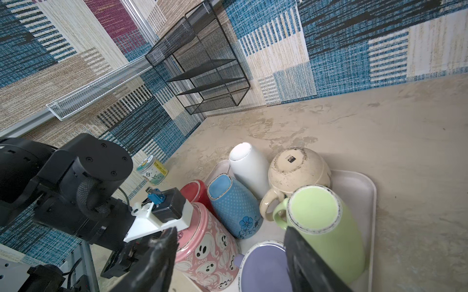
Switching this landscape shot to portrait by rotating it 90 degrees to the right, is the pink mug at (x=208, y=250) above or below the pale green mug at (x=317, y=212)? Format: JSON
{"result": "above"}

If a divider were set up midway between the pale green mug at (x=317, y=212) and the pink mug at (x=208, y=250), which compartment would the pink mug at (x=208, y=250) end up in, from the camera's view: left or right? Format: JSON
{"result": "left"}

